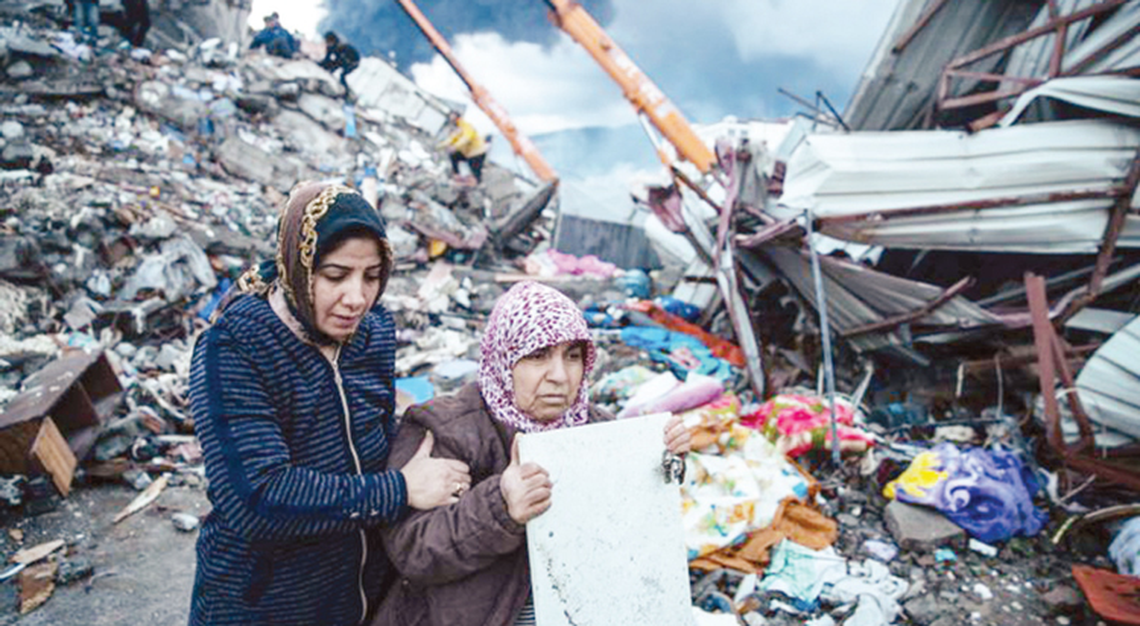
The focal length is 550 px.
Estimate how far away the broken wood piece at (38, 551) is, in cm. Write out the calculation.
Opposite edges: (11, 560), (65, 544)
Physical size ≈ 29.6 cm
Apparent size = √((65 - 11)² + (560 - 544)²) = 56 px
Distance = focal length · physical size / apparent size = 550 · 29.6 / 56 = 290.7 cm
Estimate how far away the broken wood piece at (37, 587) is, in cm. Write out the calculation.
Opposite edges: (56, 561), (19, 612)
Physical size ≈ 31.0 cm
Apparent size = √((56 - 19)² + (612 - 561)²) = 63 px
Distance = focal length · physical size / apparent size = 550 · 31.0 / 63 = 270.6 cm
